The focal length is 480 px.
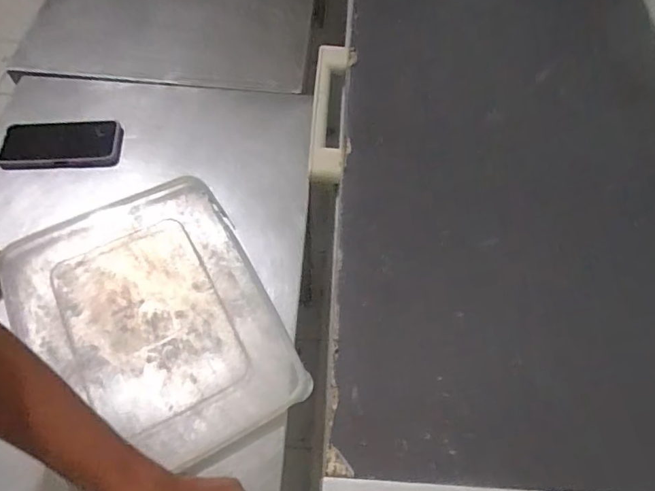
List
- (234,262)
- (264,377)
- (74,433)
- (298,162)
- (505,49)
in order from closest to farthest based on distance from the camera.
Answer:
1. (74,433)
2. (264,377)
3. (234,262)
4. (298,162)
5. (505,49)

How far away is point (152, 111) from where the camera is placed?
77.5cm

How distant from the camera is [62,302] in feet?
1.956

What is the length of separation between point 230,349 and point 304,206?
0.748ft

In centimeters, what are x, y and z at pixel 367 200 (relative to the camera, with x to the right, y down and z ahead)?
(5.4, -6.1, 65.4)

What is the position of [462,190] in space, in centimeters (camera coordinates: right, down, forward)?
(17.2, -7.0, 61.3)

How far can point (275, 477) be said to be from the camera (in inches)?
20.53

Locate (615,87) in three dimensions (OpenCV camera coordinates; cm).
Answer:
(35.8, -19.6, 59.8)

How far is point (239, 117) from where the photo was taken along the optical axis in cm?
75.6

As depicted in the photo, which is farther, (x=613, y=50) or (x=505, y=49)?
(x=505, y=49)

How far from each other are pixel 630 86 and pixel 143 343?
2.208 feet

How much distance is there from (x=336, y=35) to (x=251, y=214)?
58.4 cm

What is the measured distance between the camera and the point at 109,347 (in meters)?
0.577

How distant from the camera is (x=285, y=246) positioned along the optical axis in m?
0.673

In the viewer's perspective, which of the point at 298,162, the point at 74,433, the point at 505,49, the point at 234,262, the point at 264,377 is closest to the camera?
the point at 74,433

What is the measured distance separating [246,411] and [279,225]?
10.23 inches

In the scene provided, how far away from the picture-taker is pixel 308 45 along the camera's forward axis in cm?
113.8

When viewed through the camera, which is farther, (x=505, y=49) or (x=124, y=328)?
(x=505, y=49)

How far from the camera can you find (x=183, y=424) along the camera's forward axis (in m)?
0.531

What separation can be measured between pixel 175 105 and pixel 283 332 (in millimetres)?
424

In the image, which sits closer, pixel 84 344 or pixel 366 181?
pixel 84 344

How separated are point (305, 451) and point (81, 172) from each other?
0.882 m

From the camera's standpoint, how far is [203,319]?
594 millimetres
